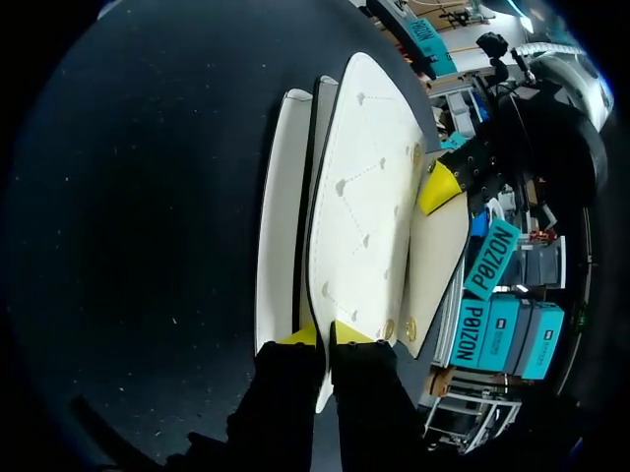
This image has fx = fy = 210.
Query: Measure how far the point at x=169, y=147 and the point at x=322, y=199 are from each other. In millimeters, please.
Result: ~88 mm
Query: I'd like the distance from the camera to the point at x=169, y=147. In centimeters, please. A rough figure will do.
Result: ~8 cm
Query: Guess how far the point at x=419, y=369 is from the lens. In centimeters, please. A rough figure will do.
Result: ~36 cm
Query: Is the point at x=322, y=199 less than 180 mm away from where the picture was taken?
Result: yes
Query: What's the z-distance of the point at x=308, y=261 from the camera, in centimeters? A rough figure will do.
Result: ~9 cm
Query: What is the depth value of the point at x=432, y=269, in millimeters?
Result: ~138 mm
